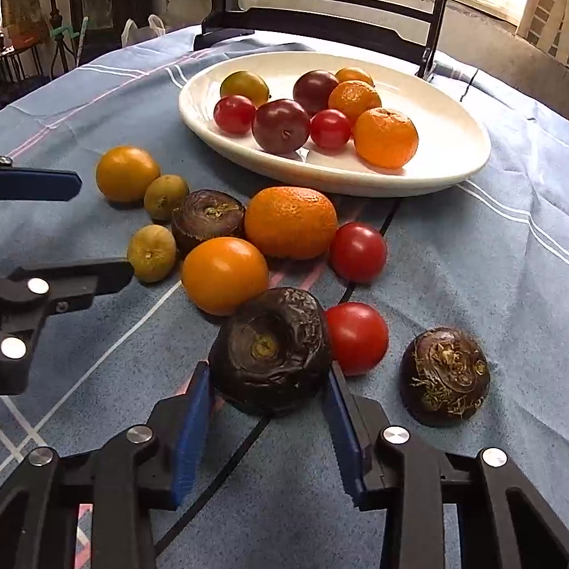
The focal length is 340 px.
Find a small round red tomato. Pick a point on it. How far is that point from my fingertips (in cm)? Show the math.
Where the fingertips would meet: pixel (271, 378), depth ≈ 12.9 cm
Small round red tomato: pixel (357, 328), depth ≈ 12.5 cm
Ahead = object depth − fingertip depth = 12.5 − 12.9 = -0.4 cm
Right of the fingertips ≈ 3.2 cm
Down from the fingertips ≈ -2.0 cm
Total distance = √(ahead² + right² + down²) = √((-0.4)² + 3.2² + (-2.0)²) = 3.8 cm
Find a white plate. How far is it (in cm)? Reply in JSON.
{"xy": [455, 144], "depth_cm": 23.6}
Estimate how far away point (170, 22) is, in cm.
120.8
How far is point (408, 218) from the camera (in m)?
0.194
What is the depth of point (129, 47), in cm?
42.5
